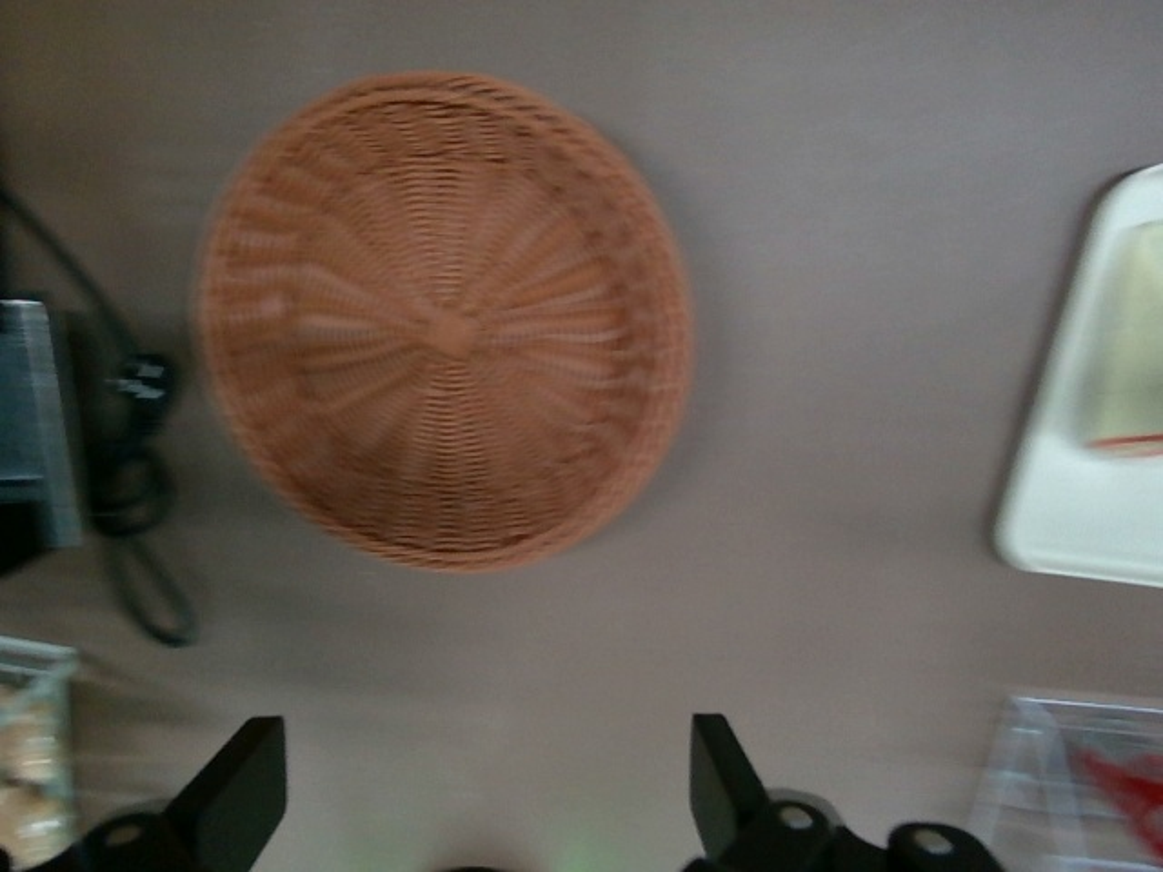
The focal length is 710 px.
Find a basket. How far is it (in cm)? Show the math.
Position in the image: (446, 313)
Opposite edges: (446, 73), (446, 569)
Span in the image = 569 - 73 = 496 px
Actual span ≈ 29.5 cm
Distance = focal length * actual span / span in the image = 710 * 29.5 / 496 = 42.2 cm
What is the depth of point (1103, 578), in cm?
48.8
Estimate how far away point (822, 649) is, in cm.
51.5
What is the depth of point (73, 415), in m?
0.46
